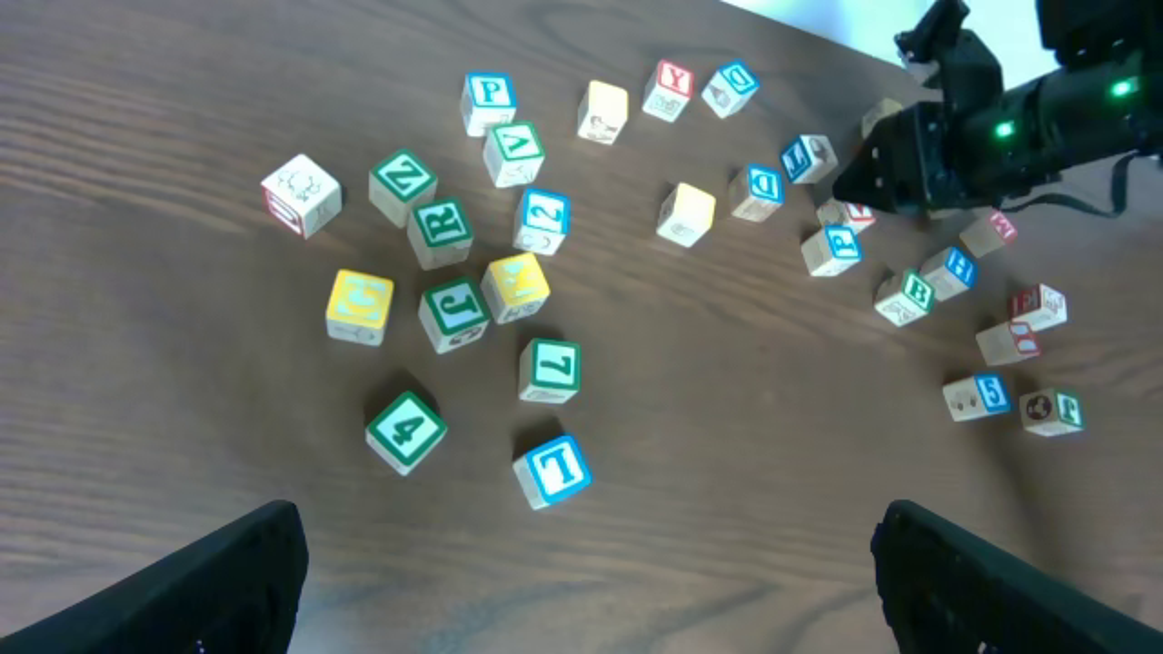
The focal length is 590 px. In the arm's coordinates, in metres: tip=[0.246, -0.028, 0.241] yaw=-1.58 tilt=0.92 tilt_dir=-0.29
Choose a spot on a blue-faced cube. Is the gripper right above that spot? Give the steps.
Blue-faced cube: pixel (542, 211)
Going straight down, the gripper lands at: (419, 571)
Error right in the image: about 0.049 m
Error up in the image: about 0.215 m
Image right, in the arm's axes = (cos(yaw), sin(yaw)) = (cos(-1.58), sin(-1.58)) = (-0.009, -1.000)
Image up, in the arm's axes = (-sin(yaw), cos(yaw)) = (1.000, -0.009)
Move = error right * image right + error up * image up = 0.049 * (-0.009, -1.000) + 0.215 * (1.000, -0.009) = (0.215, -0.051) m
Goal = tip + move = (0.246, -0.028) + (0.215, -0.051) = (0.461, -0.079) m
Length of the move = sqrt(0.215^2 + (-0.051)^2) = 0.221 m
Lined up (within 0.02 m)? 0.221 >= 0.02, so no
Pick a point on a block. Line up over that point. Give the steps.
Block: pixel (300, 189)
Going straight down, the gripper lands at: (419, 571)
Error right in the image: about -0.093 m
Error up in the image: about 0.198 m
Image right, in the arm's axes = (cos(yaw), sin(yaw)) = (cos(-1.58), sin(-1.58)) = (-0.009, -1.000)
Image up, in the arm's axes = (-sin(yaw), cos(yaw)) = (1.000, -0.009)
Move = error right * image right + error up * image up = -0.093 * (-0.009, -1.000) + 0.198 * (1.000, -0.009) = (0.199, 0.091) m
Goal = tip + move = (0.246, -0.028) + (0.199, 0.091) = (0.445, 0.063) m
Length of the move = sqrt(0.199^2 + 0.091^2) = 0.219 m
Lined up before the move (within 0.02 m)? 0.219 >= 0.02, so no
